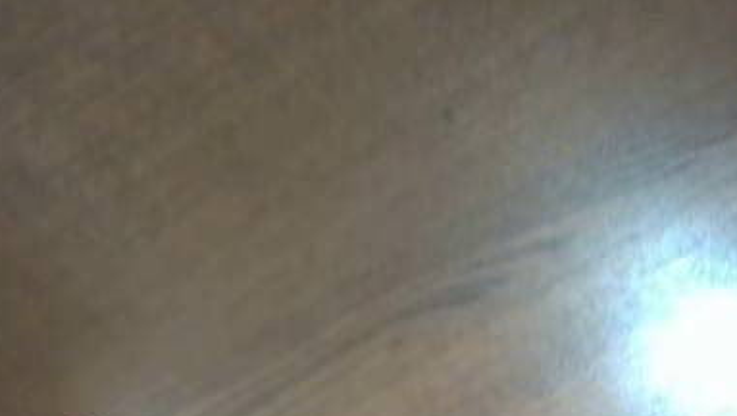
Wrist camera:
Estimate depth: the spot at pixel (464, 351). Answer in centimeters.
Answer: About 31.0 centimeters.
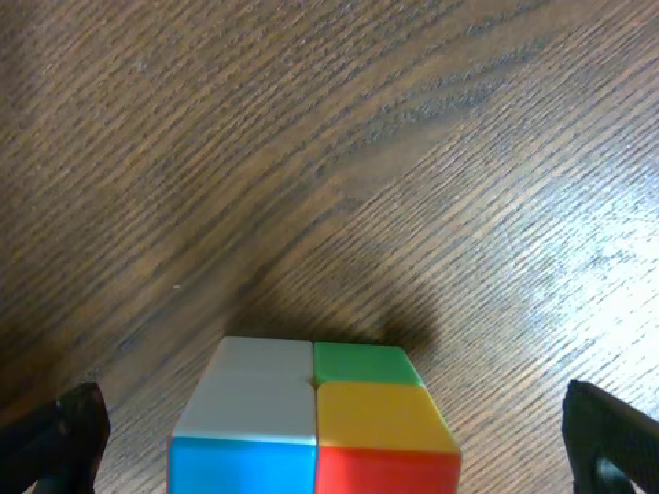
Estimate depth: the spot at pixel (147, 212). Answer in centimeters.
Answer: About 11.8 centimeters.
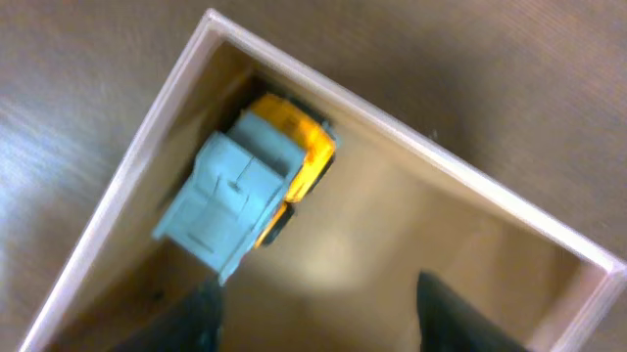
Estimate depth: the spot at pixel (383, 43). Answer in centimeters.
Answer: About 22.0 centimeters.
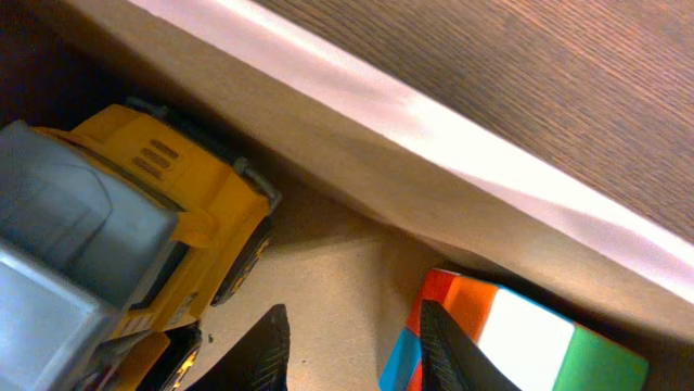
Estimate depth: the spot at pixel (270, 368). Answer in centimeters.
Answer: About 7.3 centimeters.
